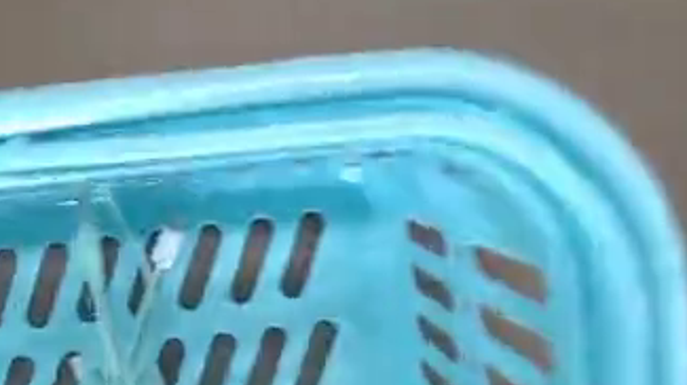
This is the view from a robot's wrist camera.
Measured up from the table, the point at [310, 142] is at 17.9cm.
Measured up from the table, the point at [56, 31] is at 0.0cm.
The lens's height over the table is 34.4cm.
